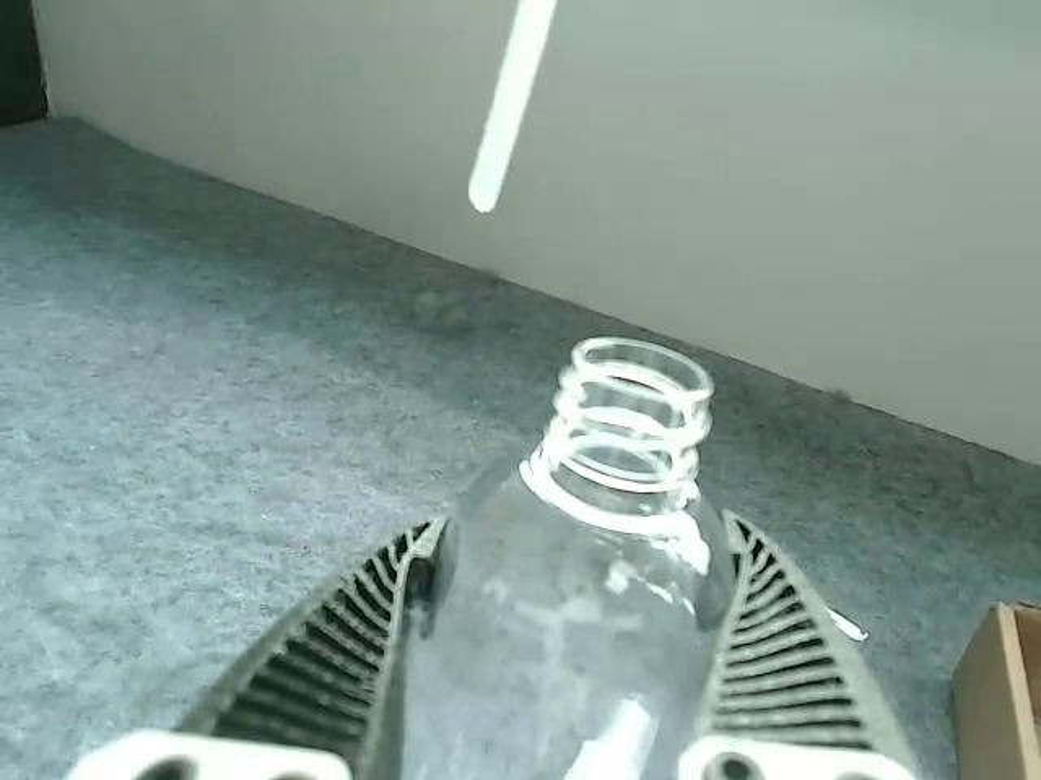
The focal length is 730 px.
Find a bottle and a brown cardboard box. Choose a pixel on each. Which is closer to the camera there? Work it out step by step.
Bottle: at (558, 658), depth ≈ 9.7 cm
Brown cardboard box: at (999, 667), depth ≈ 23.9 cm
Compare the depths: 9.7 < 23.9
Closer: bottle
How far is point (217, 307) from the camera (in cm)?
43.3
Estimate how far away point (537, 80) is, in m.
0.46
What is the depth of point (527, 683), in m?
0.10
